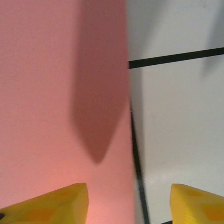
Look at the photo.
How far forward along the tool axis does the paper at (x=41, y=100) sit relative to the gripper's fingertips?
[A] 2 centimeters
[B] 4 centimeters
A
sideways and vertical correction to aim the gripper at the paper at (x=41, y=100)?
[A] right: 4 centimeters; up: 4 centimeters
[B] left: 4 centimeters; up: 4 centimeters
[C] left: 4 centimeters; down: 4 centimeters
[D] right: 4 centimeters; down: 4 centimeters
B
